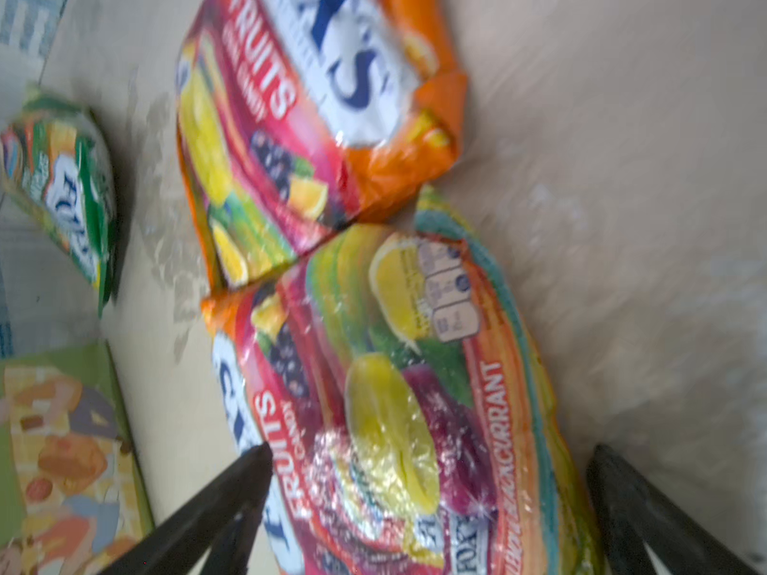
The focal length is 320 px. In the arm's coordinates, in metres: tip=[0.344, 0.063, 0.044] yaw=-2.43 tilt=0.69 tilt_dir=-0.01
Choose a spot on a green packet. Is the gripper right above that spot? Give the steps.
Green packet: pixel (56, 178)
Spot straight below the gripper: (425, 468)
Offset right in the image: about -0.310 m
Offset up in the image: about 0.120 m
Image right, in the arm's axes = (cos(yaw), sin(yaw)) = (cos(-2.43), sin(-2.43)) = (-0.757, -0.653)
Image up, in the arm's axes = (-sin(yaw), cos(yaw)) = (0.653, -0.757)
Move = offset right * image right + offset up * image up = -0.310 * (-0.757, -0.653) + 0.120 * (0.653, -0.757) = (0.313, 0.112) m
Target = tip + move = (0.344, 0.063) + (0.313, 0.112) = (0.657, 0.175) m
Length of the move = sqrt(0.313^2 + 0.112^2) = 0.332 m
Lined up (within 0.02 m)? 0.332 >= 0.02, so no
